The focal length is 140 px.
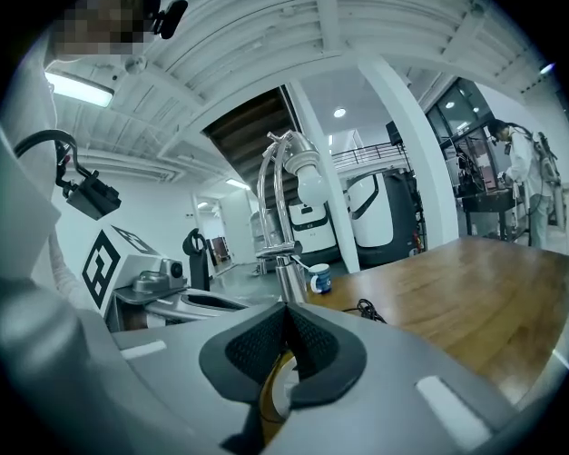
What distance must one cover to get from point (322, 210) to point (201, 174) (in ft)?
8.579

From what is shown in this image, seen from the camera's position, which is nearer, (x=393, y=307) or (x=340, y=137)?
(x=393, y=307)

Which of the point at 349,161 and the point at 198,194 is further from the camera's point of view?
the point at 349,161

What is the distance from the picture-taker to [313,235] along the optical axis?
1816 mm

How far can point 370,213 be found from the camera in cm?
125.5

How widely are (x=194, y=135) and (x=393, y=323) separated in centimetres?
254.4

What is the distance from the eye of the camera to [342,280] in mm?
484

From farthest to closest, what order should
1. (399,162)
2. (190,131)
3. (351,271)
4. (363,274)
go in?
(399,162)
(190,131)
(351,271)
(363,274)

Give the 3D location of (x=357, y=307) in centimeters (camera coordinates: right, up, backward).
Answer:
(17.7, -19.4, -27.9)

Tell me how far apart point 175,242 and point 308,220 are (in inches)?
91.88

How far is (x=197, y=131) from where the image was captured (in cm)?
149.9

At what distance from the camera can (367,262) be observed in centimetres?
130.7

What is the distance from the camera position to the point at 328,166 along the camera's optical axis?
3.650ft

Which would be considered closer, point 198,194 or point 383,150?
point 198,194

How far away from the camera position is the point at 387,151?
12.209 feet

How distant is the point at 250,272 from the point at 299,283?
2.775 m

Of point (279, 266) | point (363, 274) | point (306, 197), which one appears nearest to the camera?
point (279, 266)

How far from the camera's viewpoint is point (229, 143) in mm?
1911

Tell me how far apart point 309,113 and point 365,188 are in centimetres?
92.1

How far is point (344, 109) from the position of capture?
2.776 m

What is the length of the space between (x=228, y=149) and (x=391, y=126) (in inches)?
95.45

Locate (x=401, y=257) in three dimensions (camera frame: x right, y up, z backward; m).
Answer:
(1.192, -0.297, -1.115)

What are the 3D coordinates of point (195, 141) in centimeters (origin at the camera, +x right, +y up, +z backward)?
(-134.7, 131.4, -168.4)
